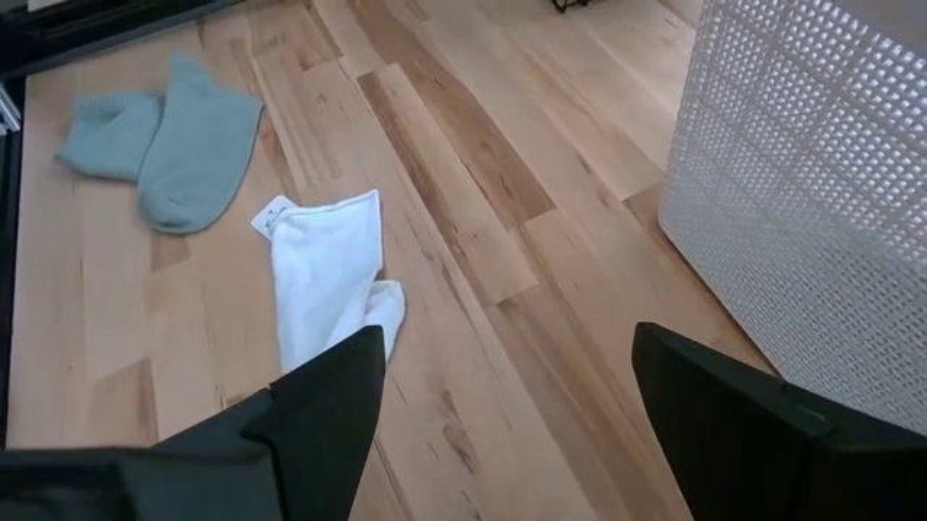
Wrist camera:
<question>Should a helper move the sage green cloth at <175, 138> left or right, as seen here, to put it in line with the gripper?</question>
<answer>right</answer>
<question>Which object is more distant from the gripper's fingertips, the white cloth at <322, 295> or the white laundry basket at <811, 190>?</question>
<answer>the white cloth</answer>
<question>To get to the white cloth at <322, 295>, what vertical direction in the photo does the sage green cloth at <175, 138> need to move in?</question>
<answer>down</answer>
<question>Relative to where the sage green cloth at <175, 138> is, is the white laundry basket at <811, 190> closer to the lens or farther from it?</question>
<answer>closer</answer>
